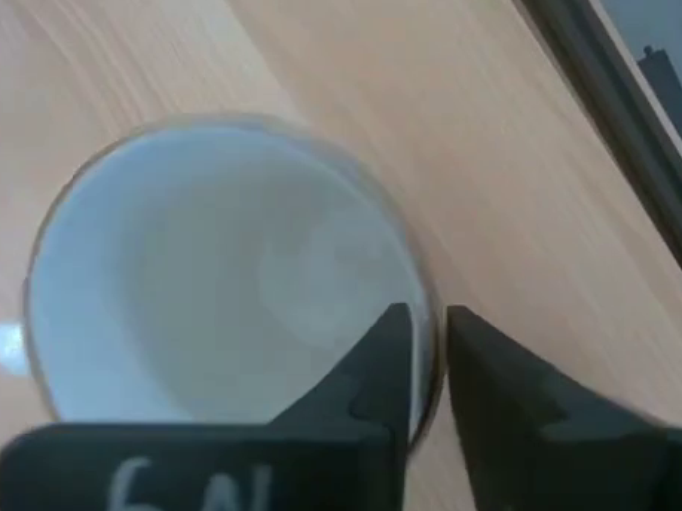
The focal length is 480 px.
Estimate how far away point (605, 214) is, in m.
0.241
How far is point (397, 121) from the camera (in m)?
0.233
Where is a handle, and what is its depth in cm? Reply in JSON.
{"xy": [5, 346], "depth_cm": 26.7}
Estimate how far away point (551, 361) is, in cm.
24.0
